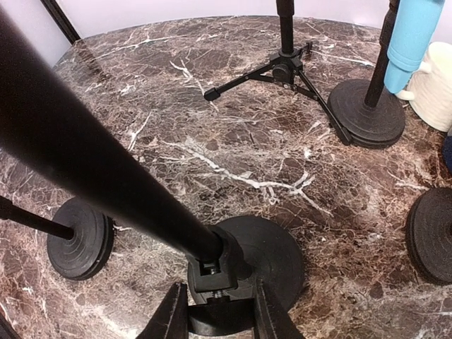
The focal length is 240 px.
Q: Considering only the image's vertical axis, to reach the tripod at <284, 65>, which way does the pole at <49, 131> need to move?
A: Up
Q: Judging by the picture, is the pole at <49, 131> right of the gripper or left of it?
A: Left
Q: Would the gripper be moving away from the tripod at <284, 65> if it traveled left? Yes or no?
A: Yes
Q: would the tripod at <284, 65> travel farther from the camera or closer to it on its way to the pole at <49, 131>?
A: Closer
